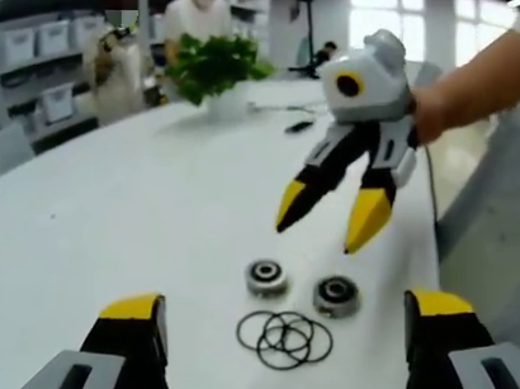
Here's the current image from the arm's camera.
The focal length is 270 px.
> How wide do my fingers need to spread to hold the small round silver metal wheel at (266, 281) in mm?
40 millimetres
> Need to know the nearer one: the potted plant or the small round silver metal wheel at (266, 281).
the small round silver metal wheel
